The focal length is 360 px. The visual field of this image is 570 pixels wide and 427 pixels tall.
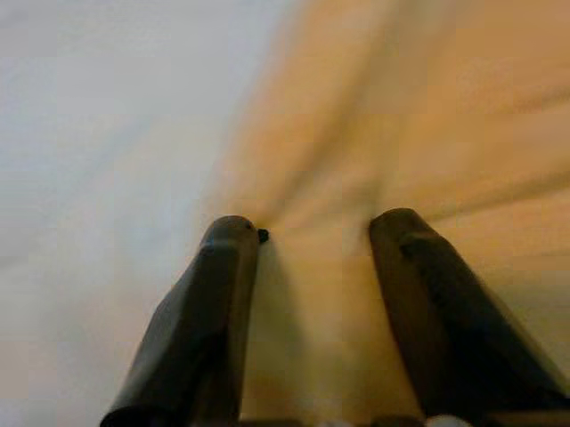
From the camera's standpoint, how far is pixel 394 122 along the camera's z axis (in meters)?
0.110

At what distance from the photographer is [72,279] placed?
11.8 centimetres

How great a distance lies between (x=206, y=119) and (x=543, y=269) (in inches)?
4.40

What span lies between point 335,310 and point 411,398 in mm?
26

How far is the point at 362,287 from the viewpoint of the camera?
96mm

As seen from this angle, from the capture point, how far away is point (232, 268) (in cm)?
7.3

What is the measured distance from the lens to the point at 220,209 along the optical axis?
110 mm

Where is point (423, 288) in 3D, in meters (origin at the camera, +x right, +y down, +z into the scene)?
(0.026, 0.015, 0.069)

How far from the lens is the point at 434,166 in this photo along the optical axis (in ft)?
0.342

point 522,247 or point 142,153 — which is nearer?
point 522,247

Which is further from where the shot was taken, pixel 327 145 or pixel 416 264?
pixel 327 145

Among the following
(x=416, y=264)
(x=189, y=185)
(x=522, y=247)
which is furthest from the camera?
(x=189, y=185)

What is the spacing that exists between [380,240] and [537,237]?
0.136ft

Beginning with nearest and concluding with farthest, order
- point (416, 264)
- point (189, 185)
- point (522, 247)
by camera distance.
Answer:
point (416, 264)
point (522, 247)
point (189, 185)

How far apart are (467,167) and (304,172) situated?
0.046m

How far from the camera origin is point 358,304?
0.308 feet

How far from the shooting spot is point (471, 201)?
100mm

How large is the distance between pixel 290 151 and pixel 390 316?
0.055 metres

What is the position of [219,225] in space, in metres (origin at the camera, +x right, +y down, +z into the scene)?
(-0.018, 0.004, 0.101)

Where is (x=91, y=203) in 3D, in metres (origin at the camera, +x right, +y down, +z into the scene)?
(-0.068, -0.003, 0.128)

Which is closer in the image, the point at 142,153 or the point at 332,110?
the point at 332,110

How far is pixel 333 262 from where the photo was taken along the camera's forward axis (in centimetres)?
9.9
